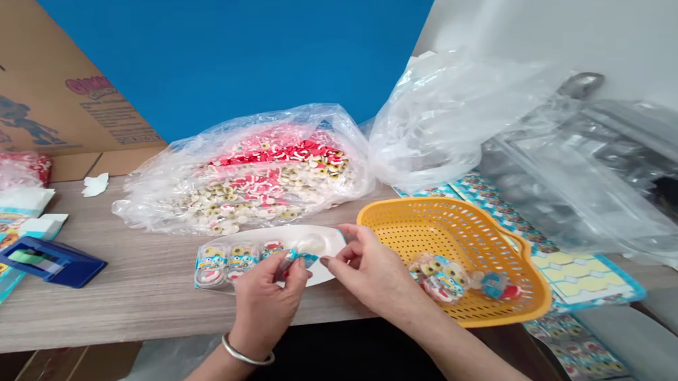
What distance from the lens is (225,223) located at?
1.351 feet

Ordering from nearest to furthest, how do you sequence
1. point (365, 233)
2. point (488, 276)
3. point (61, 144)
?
point (365, 233) → point (488, 276) → point (61, 144)

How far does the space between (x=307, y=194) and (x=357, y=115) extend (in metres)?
0.270

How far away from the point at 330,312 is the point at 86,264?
45.6 centimetres

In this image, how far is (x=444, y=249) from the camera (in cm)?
46.5

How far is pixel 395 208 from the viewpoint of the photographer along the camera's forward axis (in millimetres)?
451

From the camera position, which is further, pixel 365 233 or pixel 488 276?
pixel 488 276

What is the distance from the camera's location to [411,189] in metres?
0.540

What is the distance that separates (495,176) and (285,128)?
0.517 m

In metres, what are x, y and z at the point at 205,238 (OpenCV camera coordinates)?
(-0.278, 0.136, 0.401)

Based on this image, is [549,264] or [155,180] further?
[549,264]

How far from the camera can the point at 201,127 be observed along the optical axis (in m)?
0.422

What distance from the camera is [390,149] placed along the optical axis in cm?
37.7

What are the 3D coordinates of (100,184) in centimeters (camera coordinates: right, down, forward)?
(-62.2, -1.8, 44.1)

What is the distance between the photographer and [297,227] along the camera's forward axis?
422mm

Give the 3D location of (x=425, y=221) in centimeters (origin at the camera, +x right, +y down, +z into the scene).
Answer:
(17.5, 8.4, 48.9)

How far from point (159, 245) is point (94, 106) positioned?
48.3 centimetres

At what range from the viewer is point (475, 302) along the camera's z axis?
383 mm

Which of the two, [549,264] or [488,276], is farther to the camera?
[549,264]

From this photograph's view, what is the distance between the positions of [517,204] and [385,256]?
1.478 ft

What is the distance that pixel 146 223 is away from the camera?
36.4 cm

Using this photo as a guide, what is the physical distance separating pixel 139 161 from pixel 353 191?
2.072 ft

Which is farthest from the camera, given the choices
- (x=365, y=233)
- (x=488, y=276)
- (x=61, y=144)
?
(x=61, y=144)
